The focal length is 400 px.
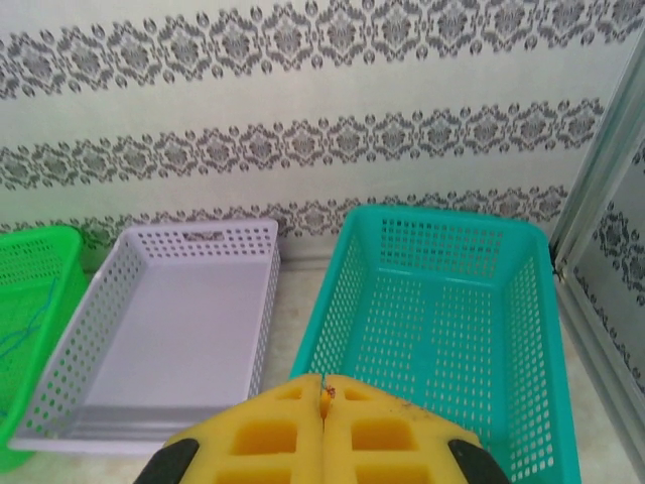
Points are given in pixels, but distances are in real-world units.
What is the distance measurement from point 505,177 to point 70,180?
0.634 meters

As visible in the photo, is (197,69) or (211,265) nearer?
(197,69)

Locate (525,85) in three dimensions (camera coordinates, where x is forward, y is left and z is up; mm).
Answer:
(469, -242, 192)

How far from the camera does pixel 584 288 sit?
61.1 cm

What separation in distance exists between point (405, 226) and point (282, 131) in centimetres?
21.7

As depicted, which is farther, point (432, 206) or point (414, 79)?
point (432, 206)

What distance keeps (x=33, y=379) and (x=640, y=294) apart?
2.408 ft

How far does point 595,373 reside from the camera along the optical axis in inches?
20.18

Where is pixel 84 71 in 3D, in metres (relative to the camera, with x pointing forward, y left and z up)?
(0.465, 0.283, 0.208)

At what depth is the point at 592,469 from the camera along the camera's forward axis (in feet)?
1.353

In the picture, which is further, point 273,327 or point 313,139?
point 273,327

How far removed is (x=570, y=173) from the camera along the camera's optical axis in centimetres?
55.7

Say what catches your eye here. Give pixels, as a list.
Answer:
- fine yellowish-tan cable (324,402)

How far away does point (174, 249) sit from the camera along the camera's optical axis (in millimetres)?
656

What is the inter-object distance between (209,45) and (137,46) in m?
0.082

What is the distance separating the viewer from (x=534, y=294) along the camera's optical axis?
0.465m

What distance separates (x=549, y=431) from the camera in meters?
0.358

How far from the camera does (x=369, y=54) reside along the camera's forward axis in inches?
17.66
